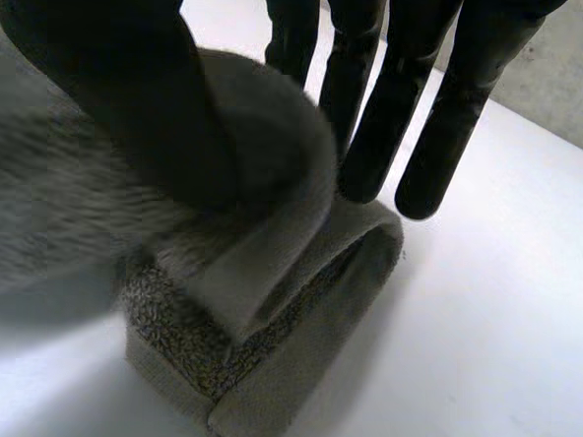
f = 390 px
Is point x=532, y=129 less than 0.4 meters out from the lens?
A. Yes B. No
B
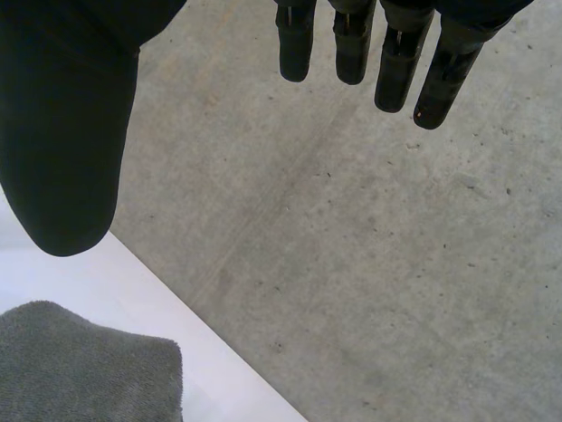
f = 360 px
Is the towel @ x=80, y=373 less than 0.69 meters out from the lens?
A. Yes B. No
A
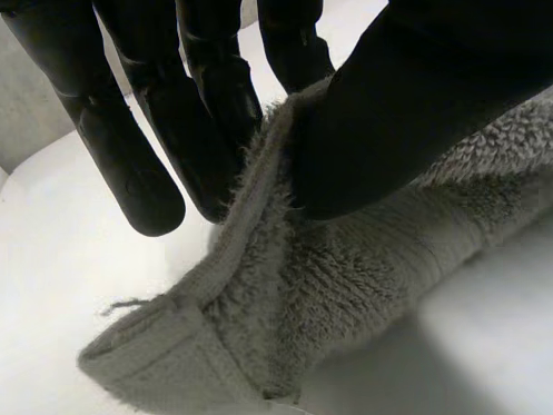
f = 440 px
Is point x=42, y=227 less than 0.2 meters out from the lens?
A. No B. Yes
A
